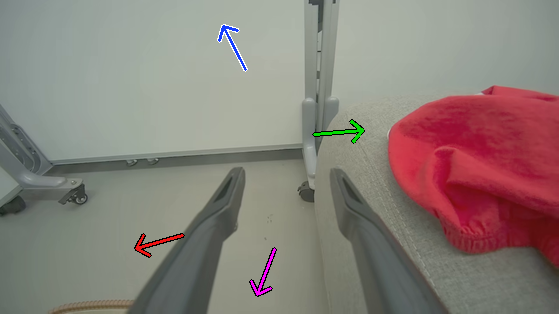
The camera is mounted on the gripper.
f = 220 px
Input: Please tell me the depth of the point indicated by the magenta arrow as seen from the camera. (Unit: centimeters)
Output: Approx. 44 cm
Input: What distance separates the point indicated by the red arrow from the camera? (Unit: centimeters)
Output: Approx. 54 cm
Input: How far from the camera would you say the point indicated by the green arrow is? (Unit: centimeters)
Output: Approx. 29 cm
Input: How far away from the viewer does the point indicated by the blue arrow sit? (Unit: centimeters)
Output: Approx. 52 cm
